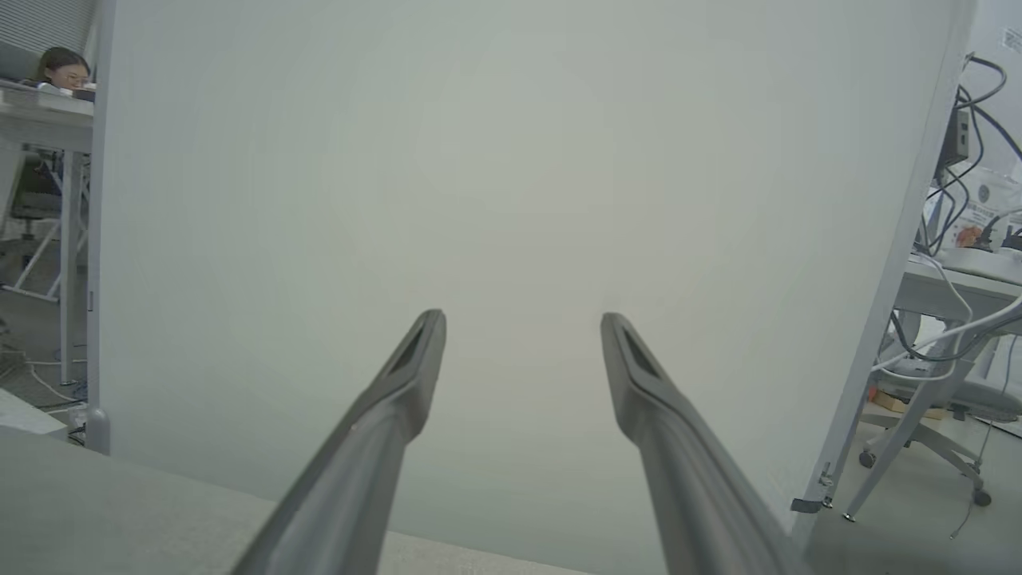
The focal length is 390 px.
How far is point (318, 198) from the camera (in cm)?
57.9
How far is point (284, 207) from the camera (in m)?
0.589
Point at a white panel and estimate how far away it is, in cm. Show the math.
Position in the image: (478, 199)
Edges: (100, 287), (897, 287)
Span in the image = 897 − 100 = 797 px
Actual span ≈ 118.0 cm
Depth = focal length × actual span / span in the image = 390 × 118.0 / 797 = 57.7 cm
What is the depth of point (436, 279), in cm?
57.1
